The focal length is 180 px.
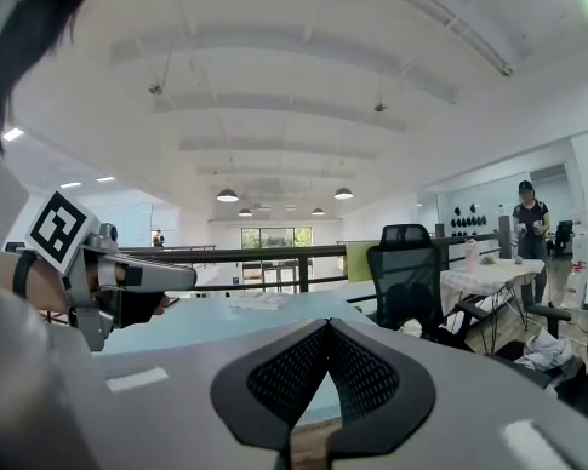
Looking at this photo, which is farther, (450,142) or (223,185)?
(223,185)

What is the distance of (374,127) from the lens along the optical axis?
138.02 inches

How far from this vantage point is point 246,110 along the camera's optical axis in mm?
3303

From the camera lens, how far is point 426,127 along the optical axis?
9.348ft

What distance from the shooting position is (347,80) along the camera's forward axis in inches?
94.56

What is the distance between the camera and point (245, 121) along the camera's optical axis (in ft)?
11.97

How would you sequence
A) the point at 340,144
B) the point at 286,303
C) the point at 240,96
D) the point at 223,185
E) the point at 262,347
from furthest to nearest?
1. the point at 223,185
2. the point at 340,144
3. the point at 240,96
4. the point at 286,303
5. the point at 262,347

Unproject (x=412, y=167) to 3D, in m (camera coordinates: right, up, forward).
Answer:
(2.615, 1.533, 3.394)

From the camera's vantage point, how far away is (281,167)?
17.841 feet

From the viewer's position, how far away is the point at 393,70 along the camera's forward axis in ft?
6.19

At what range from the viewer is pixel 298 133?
4.06m

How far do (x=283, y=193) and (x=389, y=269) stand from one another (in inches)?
228.47

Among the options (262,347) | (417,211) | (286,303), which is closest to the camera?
(262,347)

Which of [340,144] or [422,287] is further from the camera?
[340,144]

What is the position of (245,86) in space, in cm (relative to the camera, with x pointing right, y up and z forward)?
(-96.8, 258.2, 272.9)

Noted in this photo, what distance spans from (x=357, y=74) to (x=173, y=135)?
414.8cm

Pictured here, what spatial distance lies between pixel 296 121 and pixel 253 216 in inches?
147.80

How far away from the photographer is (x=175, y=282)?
17.2 cm

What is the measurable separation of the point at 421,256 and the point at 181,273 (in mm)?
1265

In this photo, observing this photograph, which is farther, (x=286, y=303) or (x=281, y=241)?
(x=281, y=241)

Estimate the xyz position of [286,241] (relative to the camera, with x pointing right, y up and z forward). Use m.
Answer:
(-0.274, -0.244, 6.834)

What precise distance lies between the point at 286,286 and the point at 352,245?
52.7 centimetres

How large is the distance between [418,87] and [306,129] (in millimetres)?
2504
